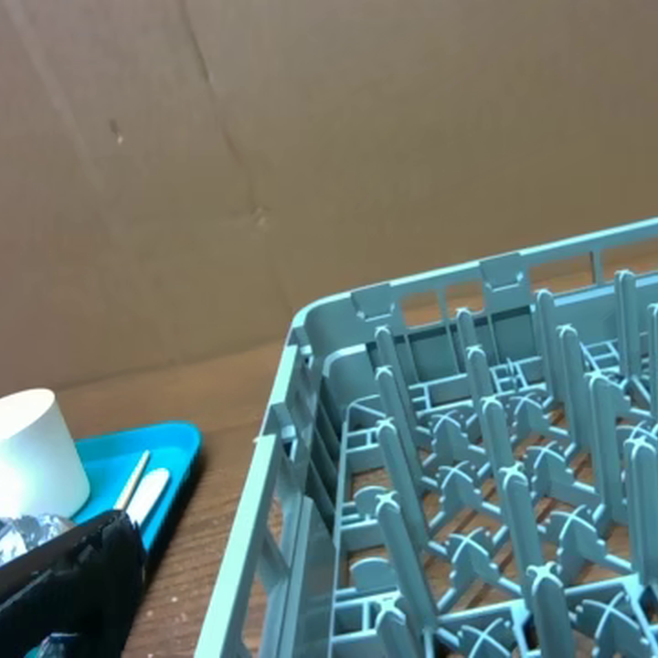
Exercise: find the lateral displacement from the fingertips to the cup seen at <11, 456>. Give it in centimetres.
Best guess: 27.5 centimetres left.
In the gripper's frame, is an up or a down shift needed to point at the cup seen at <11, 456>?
Shift down.
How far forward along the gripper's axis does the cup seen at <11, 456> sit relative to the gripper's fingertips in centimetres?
Around 25.0 centimetres to go.
